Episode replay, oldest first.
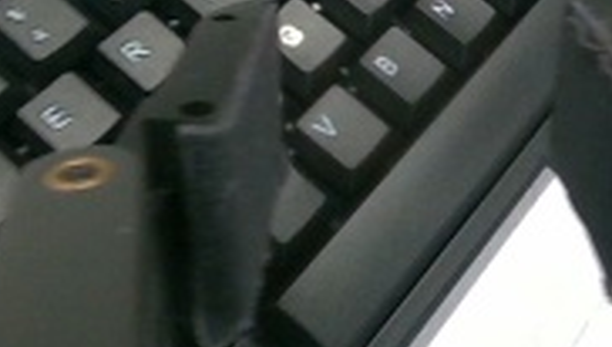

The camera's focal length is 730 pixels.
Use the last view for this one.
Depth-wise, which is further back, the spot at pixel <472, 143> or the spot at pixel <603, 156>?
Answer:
spot at pixel <472, 143>
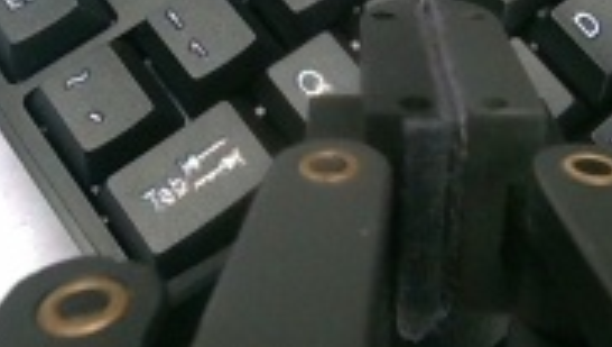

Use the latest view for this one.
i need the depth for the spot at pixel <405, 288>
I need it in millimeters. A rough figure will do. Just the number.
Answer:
89
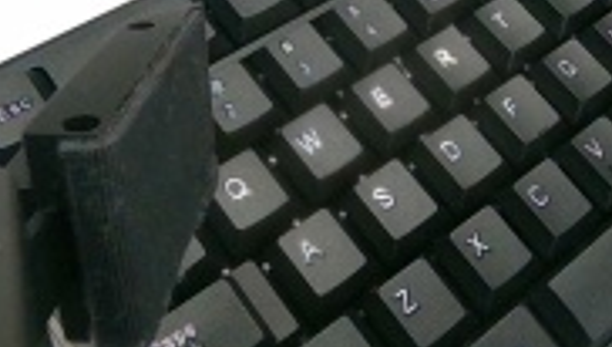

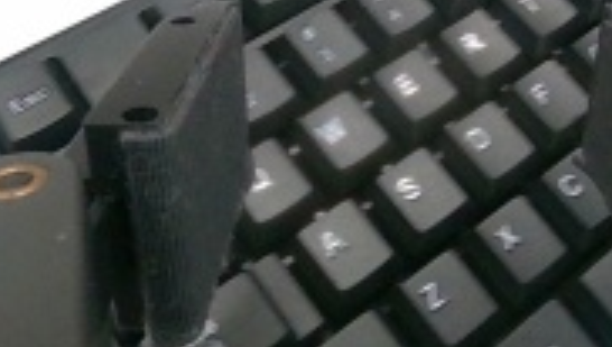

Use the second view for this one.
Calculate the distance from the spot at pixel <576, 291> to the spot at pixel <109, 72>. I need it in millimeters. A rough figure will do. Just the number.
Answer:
77
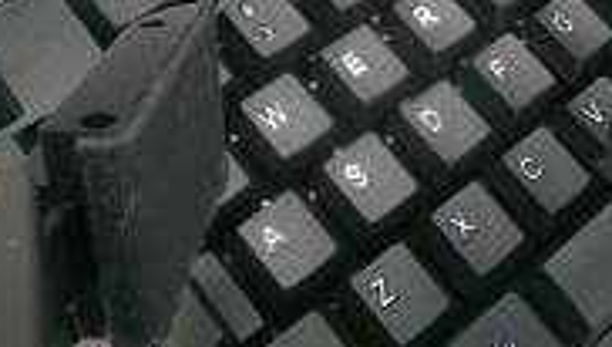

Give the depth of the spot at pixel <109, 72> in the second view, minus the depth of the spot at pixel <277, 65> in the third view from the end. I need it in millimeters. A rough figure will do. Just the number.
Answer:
-46
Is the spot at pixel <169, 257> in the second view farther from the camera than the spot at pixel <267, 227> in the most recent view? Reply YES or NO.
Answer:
NO.
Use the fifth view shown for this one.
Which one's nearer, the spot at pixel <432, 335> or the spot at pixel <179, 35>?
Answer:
spot at pixel <179, 35>
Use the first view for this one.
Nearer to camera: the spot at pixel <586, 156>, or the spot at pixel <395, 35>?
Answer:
spot at pixel <586, 156>
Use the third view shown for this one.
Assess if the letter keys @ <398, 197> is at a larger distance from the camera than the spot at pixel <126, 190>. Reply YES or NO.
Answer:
YES.
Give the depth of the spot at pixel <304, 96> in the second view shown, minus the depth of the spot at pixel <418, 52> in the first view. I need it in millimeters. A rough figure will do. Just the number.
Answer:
-37
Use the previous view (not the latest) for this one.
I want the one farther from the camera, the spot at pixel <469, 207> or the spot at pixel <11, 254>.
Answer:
spot at pixel <469, 207>
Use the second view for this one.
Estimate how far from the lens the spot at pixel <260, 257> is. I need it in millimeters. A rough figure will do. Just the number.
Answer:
67
